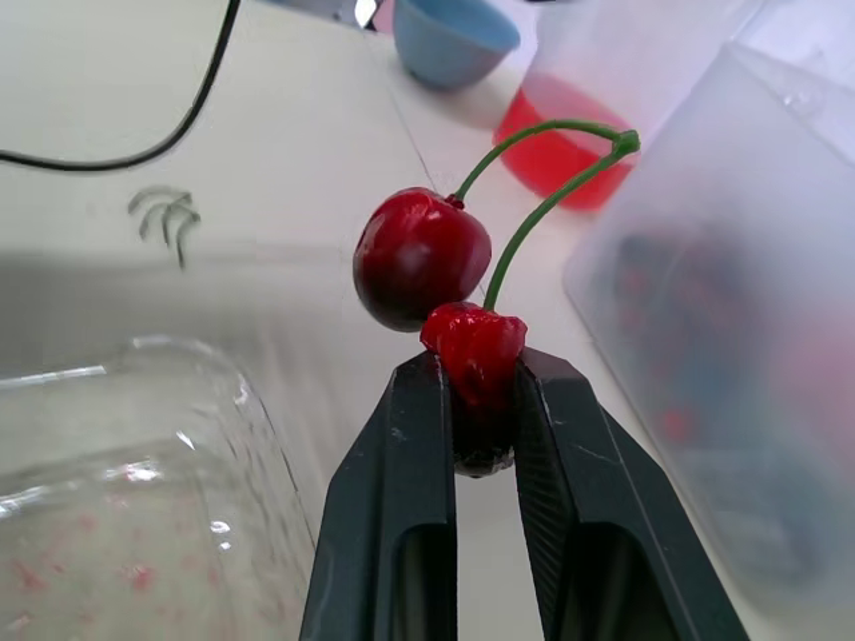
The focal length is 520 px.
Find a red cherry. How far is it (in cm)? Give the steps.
Pixel: (422, 253)
Edge pixels: (366, 308), (463, 211)
Size in the image = sqrt((463 - 366)^2 + (308 - 211)^2) = 137 px
True size: about 2.8 cm
Distance = focal length * true size / size in the image = 520 * 2.8 / 137 = 10.6 cm
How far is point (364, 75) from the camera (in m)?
0.595
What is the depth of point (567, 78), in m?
0.514
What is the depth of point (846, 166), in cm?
28.7
